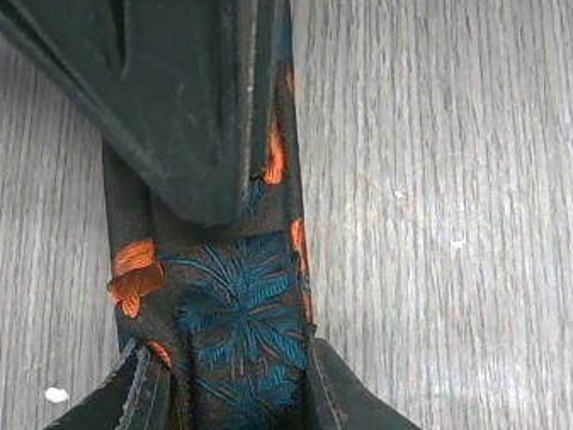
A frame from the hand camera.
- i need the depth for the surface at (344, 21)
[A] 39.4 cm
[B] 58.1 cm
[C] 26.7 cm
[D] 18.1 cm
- [D]
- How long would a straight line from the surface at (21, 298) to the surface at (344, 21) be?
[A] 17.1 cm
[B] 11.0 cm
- [B]
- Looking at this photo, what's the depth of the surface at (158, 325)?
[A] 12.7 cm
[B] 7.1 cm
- [A]
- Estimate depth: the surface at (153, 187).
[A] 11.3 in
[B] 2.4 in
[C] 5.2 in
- [C]
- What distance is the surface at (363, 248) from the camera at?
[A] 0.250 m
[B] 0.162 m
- [B]
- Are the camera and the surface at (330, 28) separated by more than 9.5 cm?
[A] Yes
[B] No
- [A]
